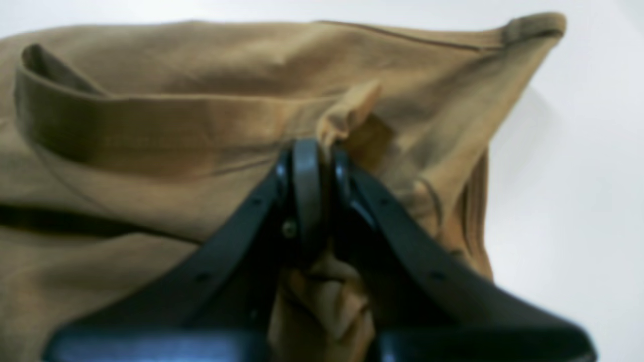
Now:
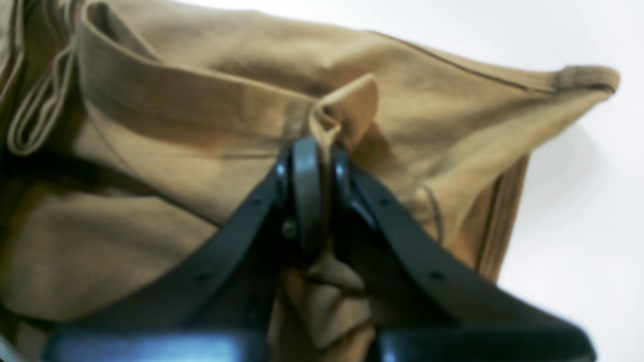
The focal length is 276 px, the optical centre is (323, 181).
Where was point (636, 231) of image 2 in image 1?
[531, 191]
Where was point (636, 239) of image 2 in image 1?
[531, 198]
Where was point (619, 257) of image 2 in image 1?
[515, 217]
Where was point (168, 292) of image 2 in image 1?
on the gripper
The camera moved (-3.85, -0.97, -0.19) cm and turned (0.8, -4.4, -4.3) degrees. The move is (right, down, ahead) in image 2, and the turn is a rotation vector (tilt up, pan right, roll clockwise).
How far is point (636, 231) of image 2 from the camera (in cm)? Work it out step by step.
In image 1: (531, 191)
Lens distortion: too large to triangulate
Estimated depth ≈ 13.2 cm
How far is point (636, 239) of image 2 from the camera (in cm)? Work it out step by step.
In image 1: (531, 198)
Lens distortion: too large to triangulate
Estimated depth ≈ 13.1 cm
